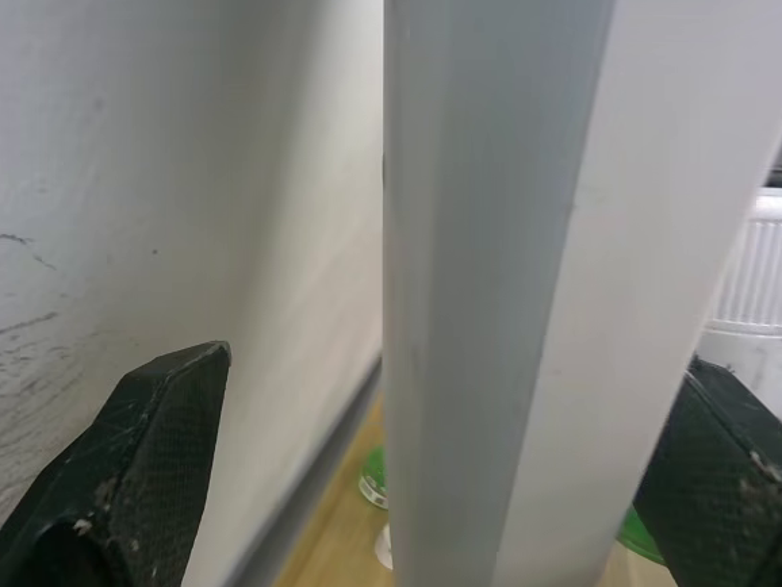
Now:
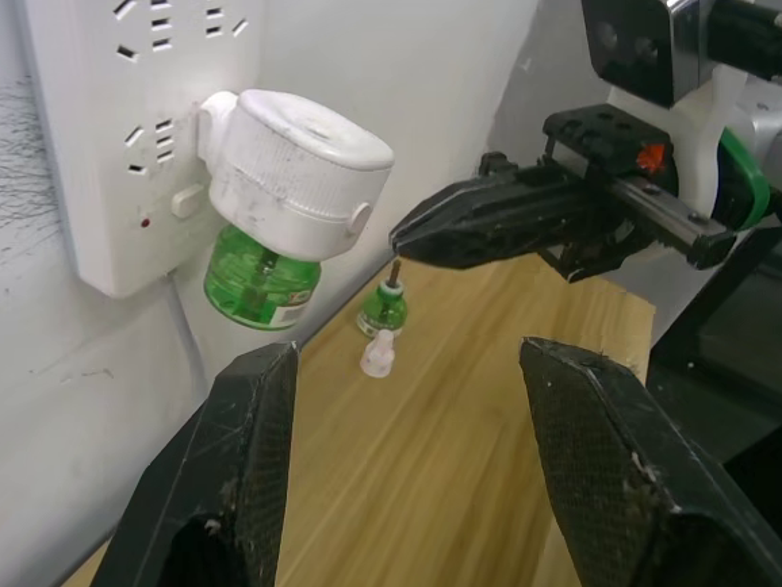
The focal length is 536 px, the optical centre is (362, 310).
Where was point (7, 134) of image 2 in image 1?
out of view
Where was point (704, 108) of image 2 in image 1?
out of view
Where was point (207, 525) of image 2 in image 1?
on the gripper
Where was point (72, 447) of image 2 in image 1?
out of view
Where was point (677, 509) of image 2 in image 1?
on the gripper
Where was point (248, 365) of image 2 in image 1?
on the gripper
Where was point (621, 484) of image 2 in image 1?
on the gripper
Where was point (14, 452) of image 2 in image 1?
out of view
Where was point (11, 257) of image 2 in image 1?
out of view
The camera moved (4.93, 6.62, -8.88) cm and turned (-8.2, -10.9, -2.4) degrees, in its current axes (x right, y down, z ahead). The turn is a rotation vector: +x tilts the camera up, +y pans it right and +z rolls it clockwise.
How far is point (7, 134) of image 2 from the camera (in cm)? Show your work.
Match in image 1: out of view, so can't triangulate
Estimated depth ≈ 17.0 cm
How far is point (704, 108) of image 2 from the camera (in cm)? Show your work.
Match in image 1: out of view, so can't triangulate
Estimated depth ≈ 17.7 cm
